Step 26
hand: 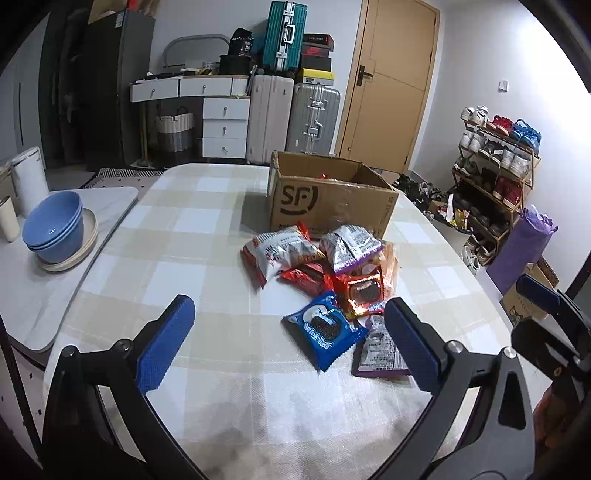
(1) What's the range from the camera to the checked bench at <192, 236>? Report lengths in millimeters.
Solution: Roughly 355 millimeters.
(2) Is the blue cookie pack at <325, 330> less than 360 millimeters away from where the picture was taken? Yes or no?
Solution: Yes
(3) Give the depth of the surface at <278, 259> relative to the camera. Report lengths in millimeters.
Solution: I'd estimate 295 millimeters.
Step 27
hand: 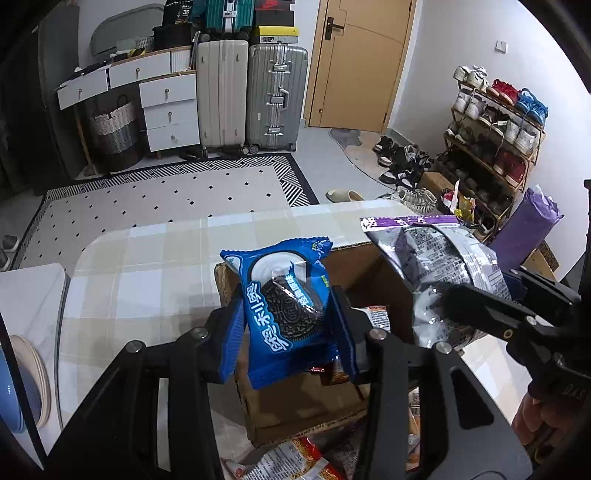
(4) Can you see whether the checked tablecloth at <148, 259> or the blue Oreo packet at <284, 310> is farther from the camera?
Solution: I'd go with the checked tablecloth.
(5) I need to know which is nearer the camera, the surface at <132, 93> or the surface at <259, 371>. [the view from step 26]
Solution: The nearer one is the surface at <259, 371>.
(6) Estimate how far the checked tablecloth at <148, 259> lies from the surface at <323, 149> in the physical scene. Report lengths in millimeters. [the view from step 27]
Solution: About 1540 millimeters.
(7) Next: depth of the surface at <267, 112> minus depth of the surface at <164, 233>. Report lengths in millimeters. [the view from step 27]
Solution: Around 893 millimeters deeper.
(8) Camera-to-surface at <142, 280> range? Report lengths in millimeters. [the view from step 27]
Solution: It's 281 millimeters away.
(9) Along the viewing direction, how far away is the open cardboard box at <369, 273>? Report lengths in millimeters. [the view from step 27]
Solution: Depth: 271 millimeters.
